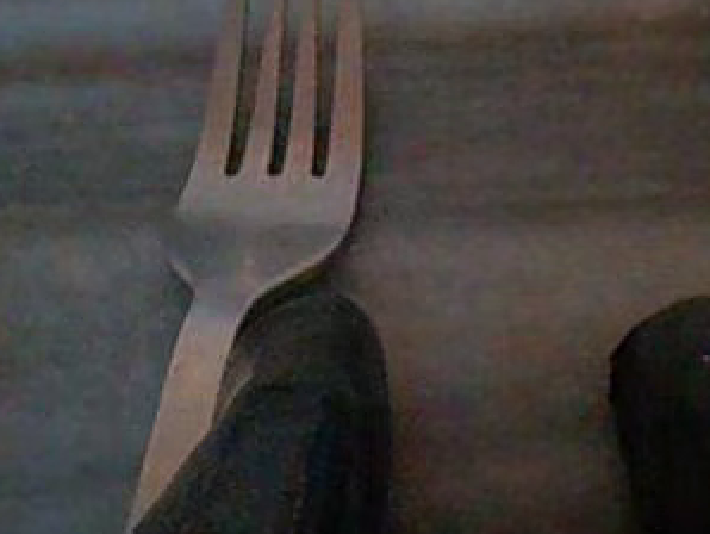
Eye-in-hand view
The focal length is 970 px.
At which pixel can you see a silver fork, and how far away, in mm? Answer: <270, 158>, 128 mm
